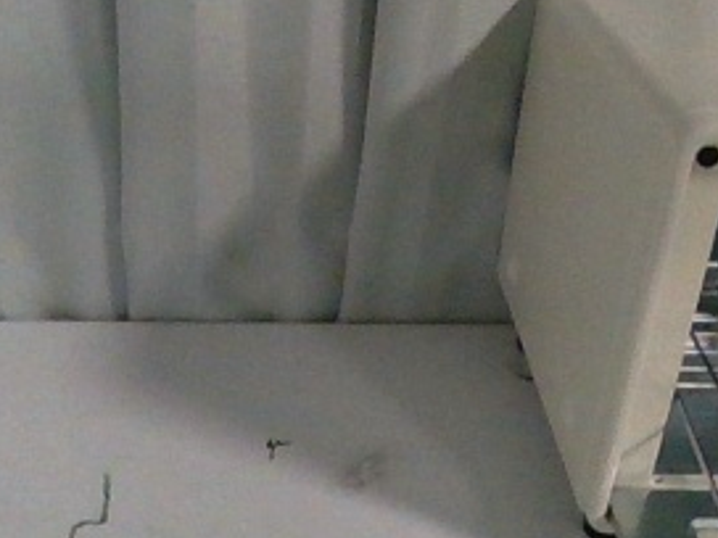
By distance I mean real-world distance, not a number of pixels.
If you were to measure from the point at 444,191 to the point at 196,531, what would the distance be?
21.2 cm

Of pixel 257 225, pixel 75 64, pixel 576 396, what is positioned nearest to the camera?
pixel 576 396

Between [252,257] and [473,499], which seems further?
[252,257]

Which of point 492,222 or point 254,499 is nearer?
point 254,499

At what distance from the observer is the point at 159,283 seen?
0.561 m

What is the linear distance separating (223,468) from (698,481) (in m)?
0.207

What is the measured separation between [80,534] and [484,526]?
0.577 feet

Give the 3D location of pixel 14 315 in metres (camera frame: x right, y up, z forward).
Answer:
(-0.191, -0.025, 0.569)

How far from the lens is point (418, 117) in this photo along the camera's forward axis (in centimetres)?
51.7

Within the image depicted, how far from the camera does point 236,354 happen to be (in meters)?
0.565

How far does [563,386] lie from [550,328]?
3.0 cm

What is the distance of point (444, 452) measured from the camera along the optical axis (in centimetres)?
50.7

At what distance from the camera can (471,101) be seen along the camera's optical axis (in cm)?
51.7

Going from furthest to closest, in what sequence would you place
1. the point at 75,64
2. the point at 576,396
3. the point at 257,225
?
the point at 257,225 > the point at 75,64 > the point at 576,396

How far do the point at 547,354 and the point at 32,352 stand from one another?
269 millimetres

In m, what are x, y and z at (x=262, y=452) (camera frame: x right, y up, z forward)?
(-0.046, -0.087, 0.499)

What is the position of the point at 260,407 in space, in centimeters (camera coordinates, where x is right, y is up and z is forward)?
(-5.0, -7.0, 52.9)

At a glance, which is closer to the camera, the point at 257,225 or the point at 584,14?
the point at 584,14

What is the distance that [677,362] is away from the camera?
1.265 ft

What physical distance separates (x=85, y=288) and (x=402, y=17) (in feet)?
0.736

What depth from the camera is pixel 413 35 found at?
1.612 ft

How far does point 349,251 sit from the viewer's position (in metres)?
0.560

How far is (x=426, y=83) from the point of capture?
506 mm
